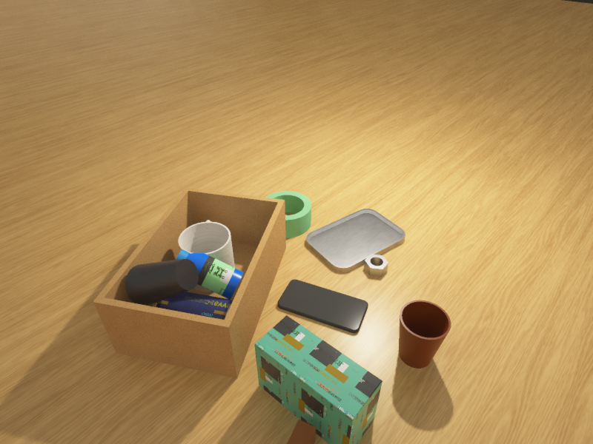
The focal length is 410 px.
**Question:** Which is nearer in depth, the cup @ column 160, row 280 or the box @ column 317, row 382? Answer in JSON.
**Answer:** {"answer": "box"}

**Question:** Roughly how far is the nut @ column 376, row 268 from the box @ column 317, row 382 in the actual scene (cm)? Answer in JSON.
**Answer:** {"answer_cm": 31.5}

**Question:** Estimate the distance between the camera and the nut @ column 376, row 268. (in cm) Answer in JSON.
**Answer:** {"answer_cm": 76.6}

